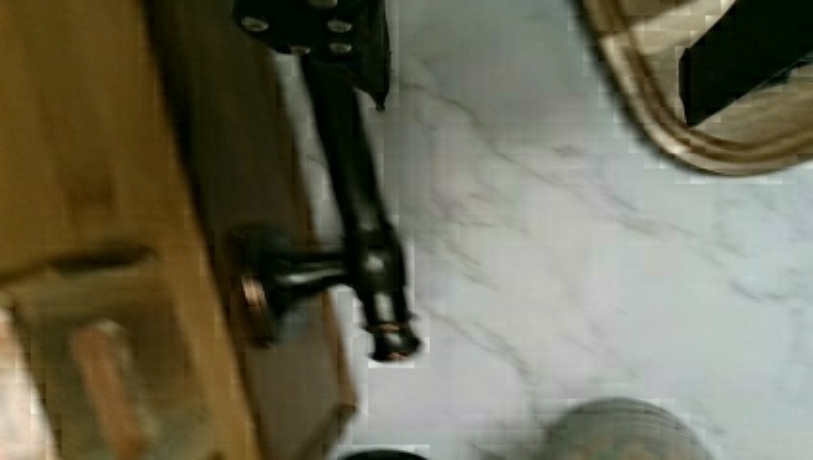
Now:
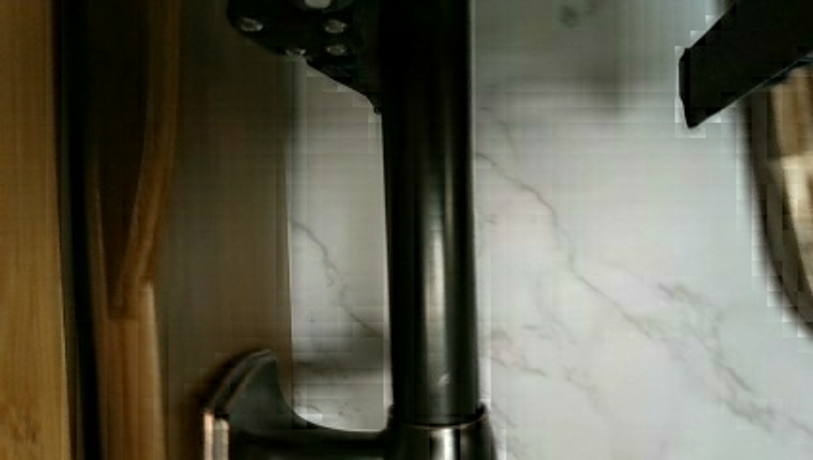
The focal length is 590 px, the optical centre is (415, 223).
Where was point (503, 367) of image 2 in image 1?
[464, 226]
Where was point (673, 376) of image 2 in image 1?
[578, 209]
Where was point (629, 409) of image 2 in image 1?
[552, 238]
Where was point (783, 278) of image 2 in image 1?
[639, 125]
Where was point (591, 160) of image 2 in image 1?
[491, 73]
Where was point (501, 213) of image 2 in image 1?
[439, 123]
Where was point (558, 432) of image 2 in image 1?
[507, 263]
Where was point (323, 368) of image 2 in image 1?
hidden
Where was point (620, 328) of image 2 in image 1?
[534, 184]
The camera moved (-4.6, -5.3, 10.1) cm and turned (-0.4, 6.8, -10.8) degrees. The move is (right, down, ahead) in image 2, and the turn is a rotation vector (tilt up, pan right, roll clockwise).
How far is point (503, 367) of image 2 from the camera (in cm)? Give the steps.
Same point in image 1: (464, 226)
Lens distortion: small
Without the rotation = (464, 226) rotated by (0.4, -6.8, 10.8) degrees = (393, 224)
Parallax in y = 224 − 367 = -143 px
Pixels from centre = 224 − 223 = 1 px
Depth = (focal length × move down − pixels from centre × move ahead) ÷ parallax = (590 × (-5.3) − 1 × 10.1) ÷ (-143) = (-3127 − 10.1) ÷ (-143) = -3137.1 ÷ (-143) = 21.9 cm
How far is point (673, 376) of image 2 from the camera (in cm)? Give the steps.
Same point in image 1: (578, 209)
Lens distortion: small
Without the rotation = (578, 209) rotated by (0.4, -6.8, 10.8) degrees = (505, 229)
Parallax in x = 505 − 673 = -168 px
Pixels from centre = 505 − 415 = 90 px
Depth = (focal length × move right − pixels from centre × move ahead) ÷ parallax = (590 × (-4.6) − 90 × 10.1) ÷ (-168) = (-2714 − 909) ÷ (-168) = -3623 ÷ (-168) = 21.6 cm
